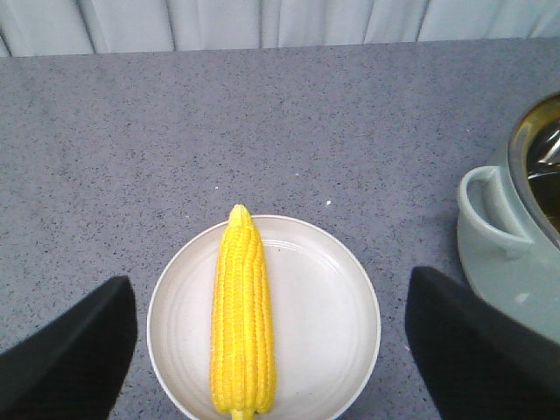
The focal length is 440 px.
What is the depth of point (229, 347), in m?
0.329
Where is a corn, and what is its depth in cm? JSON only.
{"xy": [241, 358], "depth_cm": 32.3}
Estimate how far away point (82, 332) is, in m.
0.090
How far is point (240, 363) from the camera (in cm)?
32.0
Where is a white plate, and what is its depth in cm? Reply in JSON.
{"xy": [325, 308], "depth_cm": 39.3}
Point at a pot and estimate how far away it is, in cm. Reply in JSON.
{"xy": [508, 238], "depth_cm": 30.5}
